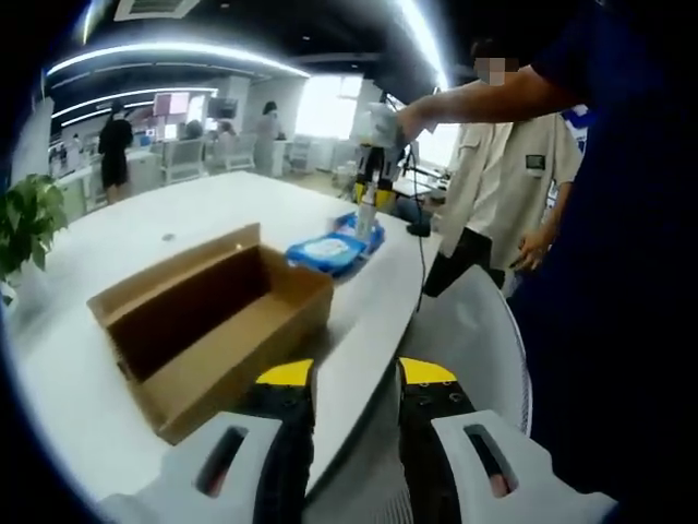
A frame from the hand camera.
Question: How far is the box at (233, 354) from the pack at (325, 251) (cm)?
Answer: 27.9 centimetres.

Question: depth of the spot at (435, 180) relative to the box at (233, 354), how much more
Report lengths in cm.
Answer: 184.7 centimetres.

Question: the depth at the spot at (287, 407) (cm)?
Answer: 6.7 centimetres.

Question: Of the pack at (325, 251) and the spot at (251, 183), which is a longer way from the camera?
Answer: The spot at (251, 183).

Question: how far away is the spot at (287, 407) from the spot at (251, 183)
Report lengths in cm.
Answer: 110.1 centimetres.

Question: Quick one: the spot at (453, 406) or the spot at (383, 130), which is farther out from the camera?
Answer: The spot at (383, 130).

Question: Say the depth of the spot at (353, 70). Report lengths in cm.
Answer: 381.6 centimetres.

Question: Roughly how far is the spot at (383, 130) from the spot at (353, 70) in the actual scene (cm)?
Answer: 530.2 centimetres.

